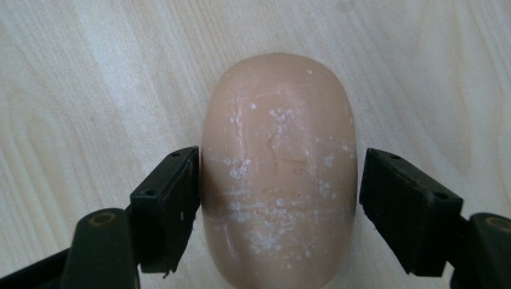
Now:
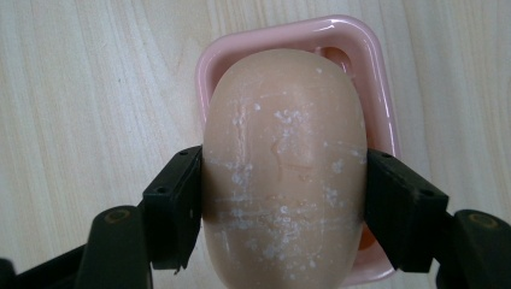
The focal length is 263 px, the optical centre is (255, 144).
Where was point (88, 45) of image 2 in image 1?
out of view
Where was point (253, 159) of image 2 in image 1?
moved
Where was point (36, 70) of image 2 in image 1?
out of view
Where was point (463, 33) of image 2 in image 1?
out of view
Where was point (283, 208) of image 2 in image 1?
moved
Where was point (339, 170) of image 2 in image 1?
moved
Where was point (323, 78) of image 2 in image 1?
moved
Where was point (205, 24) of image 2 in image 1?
out of view
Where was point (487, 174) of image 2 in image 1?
out of view
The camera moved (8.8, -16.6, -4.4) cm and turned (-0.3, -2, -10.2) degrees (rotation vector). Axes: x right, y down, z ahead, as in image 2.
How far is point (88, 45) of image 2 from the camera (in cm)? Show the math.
Match in image 1: out of view, so can't triangulate
Depth ≈ 15.3 cm
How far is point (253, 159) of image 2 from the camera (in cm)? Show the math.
Match in image 1: it moved, so can't triangulate
Depth ≈ 7.5 cm
